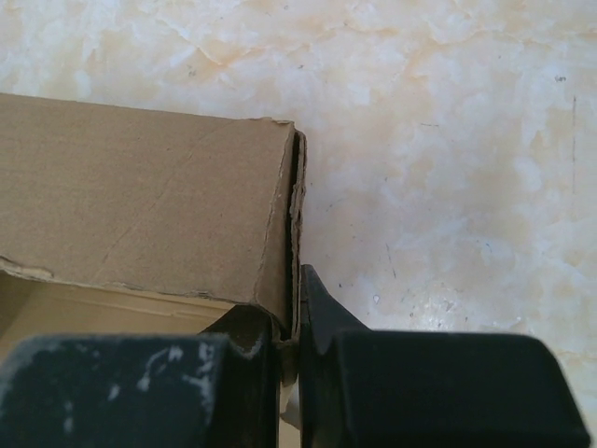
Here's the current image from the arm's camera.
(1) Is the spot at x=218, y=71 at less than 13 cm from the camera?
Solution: No.
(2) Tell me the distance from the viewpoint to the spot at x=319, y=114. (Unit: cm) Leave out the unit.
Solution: 27.0
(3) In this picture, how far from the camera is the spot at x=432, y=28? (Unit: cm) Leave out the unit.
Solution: 26.4
